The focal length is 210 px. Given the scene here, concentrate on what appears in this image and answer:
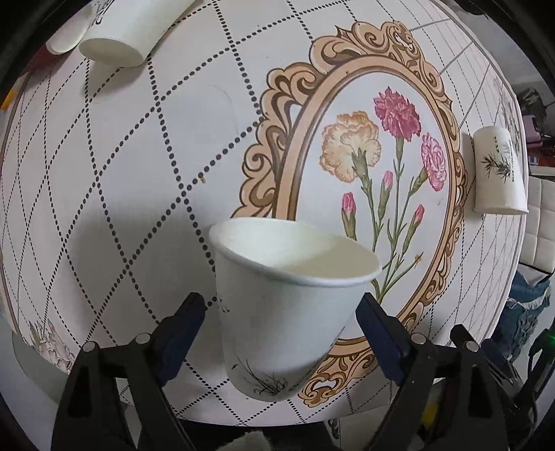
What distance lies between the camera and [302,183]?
4.82 inches

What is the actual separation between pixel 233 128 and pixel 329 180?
2.55 inches

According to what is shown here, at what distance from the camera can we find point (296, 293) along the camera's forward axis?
0.060 m

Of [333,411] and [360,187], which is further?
[333,411]

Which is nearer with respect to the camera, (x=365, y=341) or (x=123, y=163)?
(x=123, y=163)

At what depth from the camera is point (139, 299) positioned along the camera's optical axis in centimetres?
11.7

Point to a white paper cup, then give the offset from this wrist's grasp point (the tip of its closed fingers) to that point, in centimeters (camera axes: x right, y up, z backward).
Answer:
[287, 308], offset (0.3, 1.2, 6.8)

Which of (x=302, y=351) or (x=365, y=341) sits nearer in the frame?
(x=302, y=351)

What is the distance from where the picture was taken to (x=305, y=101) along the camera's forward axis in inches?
4.43

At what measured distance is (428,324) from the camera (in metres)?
0.175

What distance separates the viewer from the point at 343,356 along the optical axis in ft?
0.514

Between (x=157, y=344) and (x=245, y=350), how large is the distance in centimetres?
3.6

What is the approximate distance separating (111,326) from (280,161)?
17.2 centimetres

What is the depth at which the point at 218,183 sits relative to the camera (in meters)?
0.114

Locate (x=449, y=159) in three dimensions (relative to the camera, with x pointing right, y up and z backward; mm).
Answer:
(157, 70, -140)

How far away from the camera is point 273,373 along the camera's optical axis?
0.075 m

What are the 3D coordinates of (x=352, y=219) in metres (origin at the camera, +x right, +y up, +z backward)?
(0.048, 0.010, -0.133)

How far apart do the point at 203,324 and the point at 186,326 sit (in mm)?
49
